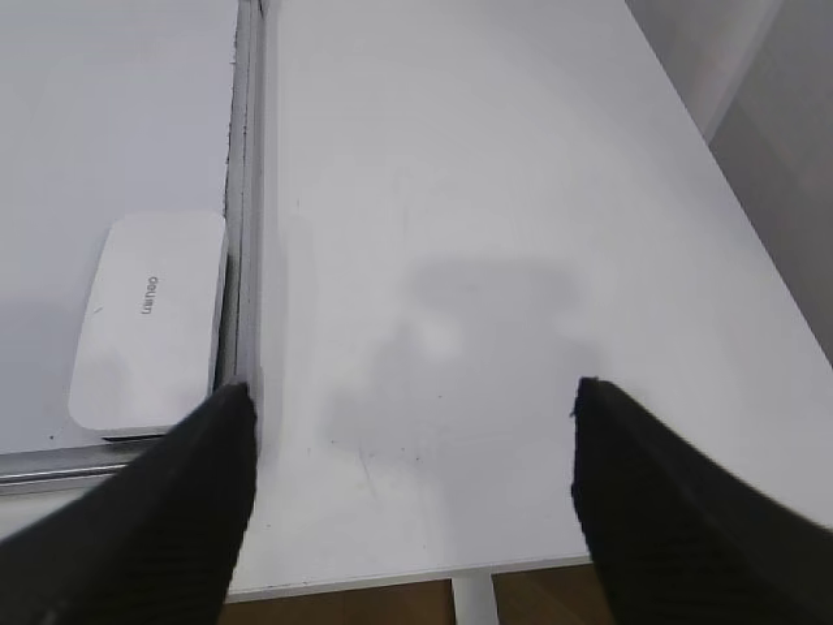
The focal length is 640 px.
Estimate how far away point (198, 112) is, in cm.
45.5
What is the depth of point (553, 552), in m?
0.296
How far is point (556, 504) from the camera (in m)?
0.309
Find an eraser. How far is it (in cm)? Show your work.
Position in the image: (147, 324)
Edge pixels: (85, 315), (218, 333)
Apparent span = √((218 − 85)² + (333 − 315)²) = 134 px
Real span ≈ 6.4 cm
Distance from the camera = focal length × real span ÷ apparent span = 640 × 6.4 ÷ 134 = 30.6 cm
